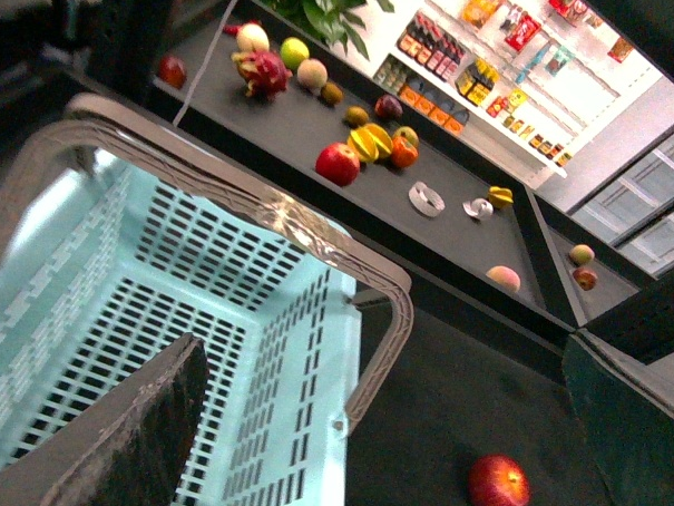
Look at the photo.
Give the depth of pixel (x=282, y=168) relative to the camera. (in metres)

0.851 metres

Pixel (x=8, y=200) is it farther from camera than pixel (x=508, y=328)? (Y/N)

N

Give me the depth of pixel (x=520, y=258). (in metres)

1.346 metres

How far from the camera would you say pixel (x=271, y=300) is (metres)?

0.605 metres

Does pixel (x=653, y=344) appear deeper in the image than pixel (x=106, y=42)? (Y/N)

Y

